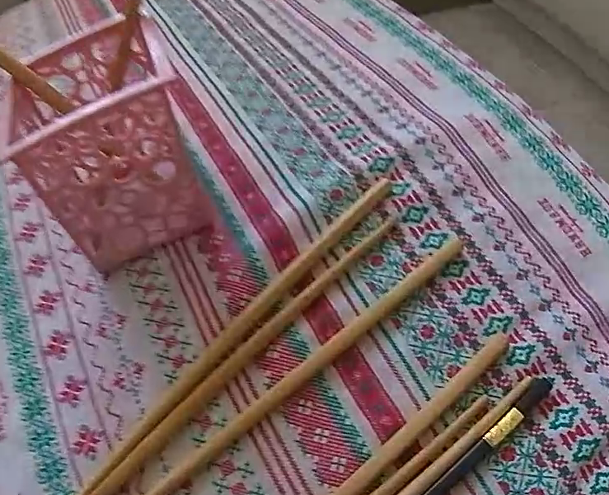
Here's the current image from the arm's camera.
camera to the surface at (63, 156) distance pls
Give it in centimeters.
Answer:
Estimated at 19.1 centimeters.
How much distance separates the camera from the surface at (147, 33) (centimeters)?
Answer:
About 21.3 centimeters.
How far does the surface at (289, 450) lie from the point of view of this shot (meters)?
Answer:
I'd say 0.201 meters.
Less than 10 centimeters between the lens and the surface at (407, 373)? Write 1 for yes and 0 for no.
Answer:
0
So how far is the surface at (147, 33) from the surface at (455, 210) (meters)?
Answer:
That's roughly 0.177 meters.
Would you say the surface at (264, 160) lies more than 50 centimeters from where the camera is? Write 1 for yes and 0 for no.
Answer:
0
